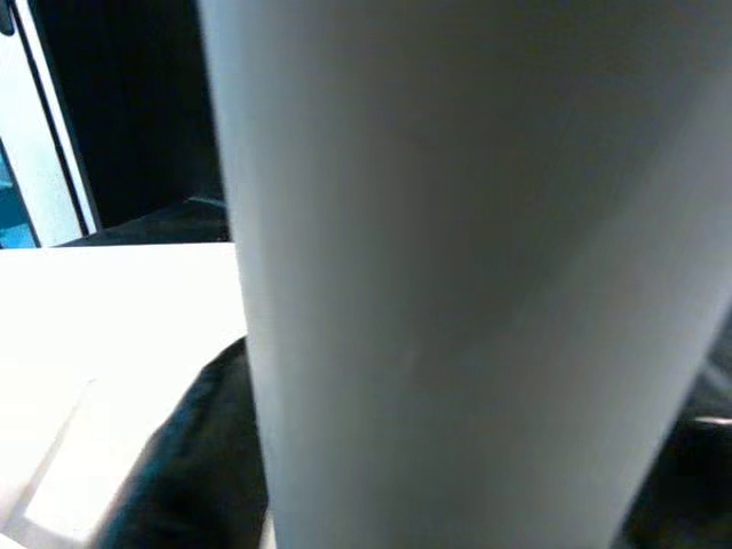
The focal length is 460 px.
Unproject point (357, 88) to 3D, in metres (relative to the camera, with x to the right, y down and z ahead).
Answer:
(-0.001, -0.016, 0.040)

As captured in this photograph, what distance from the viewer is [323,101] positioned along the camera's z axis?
0.134 feet

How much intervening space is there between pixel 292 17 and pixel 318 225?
0.02 metres

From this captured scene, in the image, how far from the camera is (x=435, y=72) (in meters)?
0.04

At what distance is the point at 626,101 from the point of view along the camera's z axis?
0.134 feet

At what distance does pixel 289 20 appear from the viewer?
3.8 cm

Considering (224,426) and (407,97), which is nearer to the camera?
(407,97)

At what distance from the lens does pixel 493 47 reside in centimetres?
3.8

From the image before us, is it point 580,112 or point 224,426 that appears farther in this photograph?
point 224,426

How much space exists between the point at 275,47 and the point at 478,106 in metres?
0.02

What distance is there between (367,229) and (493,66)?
18 millimetres

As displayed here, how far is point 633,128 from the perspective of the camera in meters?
0.04

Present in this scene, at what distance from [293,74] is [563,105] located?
2.4cm

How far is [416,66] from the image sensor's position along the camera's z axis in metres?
0.04

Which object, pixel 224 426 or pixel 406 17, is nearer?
pixel 406 17

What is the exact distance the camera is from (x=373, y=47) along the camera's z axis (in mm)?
38

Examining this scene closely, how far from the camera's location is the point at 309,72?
1.58 inches

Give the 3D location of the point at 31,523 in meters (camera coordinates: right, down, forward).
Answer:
(-0.134, 0.102, 0.186)

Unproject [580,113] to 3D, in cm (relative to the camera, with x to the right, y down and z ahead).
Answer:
(1.9, -1.4, 4.1)

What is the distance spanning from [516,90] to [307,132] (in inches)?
0.74
